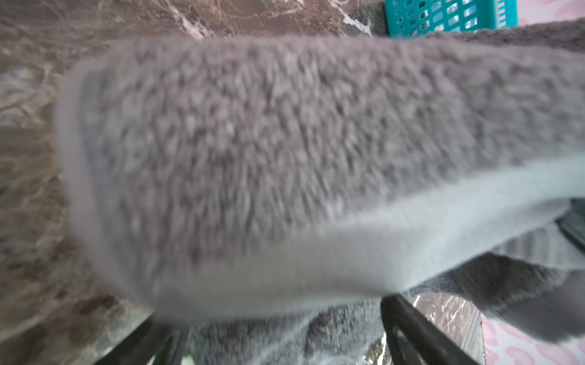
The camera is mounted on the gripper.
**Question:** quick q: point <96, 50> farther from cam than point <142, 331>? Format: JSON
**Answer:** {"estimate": true}

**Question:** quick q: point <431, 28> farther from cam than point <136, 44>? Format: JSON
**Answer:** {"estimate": true}

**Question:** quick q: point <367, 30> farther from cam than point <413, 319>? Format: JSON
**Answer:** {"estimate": true}

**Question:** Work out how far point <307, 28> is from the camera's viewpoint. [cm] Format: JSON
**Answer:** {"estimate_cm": 18.6}

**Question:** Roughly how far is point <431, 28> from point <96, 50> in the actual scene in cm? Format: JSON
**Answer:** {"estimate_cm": 31.2}

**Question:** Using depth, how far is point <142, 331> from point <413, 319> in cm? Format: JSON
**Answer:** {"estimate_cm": 9.2}

